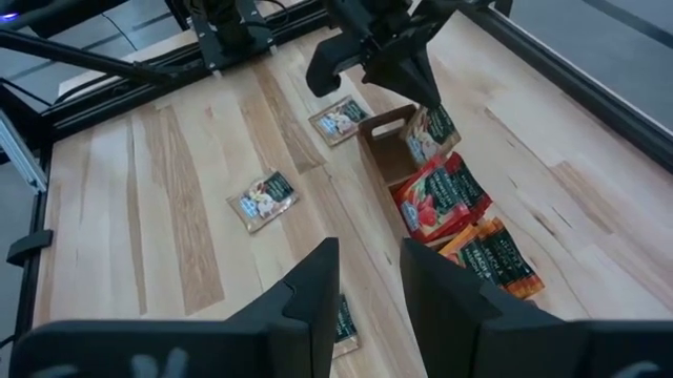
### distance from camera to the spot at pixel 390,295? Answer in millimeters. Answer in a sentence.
In this image, the depth of the spot at pixel 390,295 is roughly 347 mm.

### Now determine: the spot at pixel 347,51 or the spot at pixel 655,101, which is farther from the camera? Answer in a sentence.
Of the pair the spot at pixel 347,51 and the spot at pixel 655,101, the one farther out is the spot at pixel 655,101.

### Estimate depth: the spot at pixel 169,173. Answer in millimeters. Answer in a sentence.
By my estimate, the spot at pixel 169,173 is 493 mm from the camera.

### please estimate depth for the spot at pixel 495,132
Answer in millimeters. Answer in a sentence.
Looking through the camera, the spot at pixel 495,132 is about 427 mm away.

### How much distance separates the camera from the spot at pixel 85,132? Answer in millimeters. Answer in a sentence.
By my estimate, the spot at pixel 85,132 is 580 mm from the camera.

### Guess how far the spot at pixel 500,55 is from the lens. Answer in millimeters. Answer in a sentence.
Seen from the camera, the spot at pixel 500,55 lies at a depth of 497 mm.

